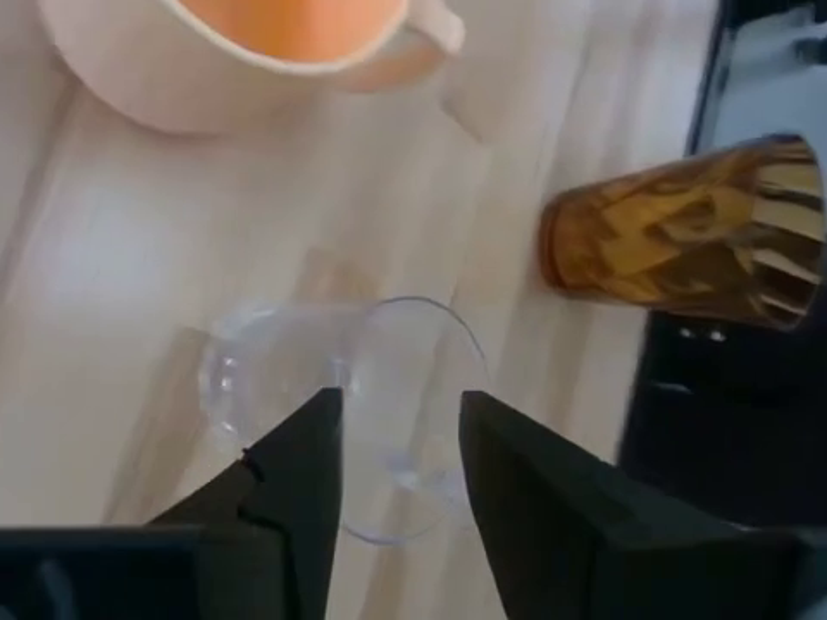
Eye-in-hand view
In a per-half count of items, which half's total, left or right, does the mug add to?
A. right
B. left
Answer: B
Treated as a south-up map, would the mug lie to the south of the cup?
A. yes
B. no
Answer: A
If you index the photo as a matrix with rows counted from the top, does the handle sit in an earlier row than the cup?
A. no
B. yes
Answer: B
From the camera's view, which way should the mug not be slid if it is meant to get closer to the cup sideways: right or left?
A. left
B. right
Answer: A
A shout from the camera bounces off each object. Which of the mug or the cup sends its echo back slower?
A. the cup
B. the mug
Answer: A
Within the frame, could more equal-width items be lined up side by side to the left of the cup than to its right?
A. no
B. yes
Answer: B
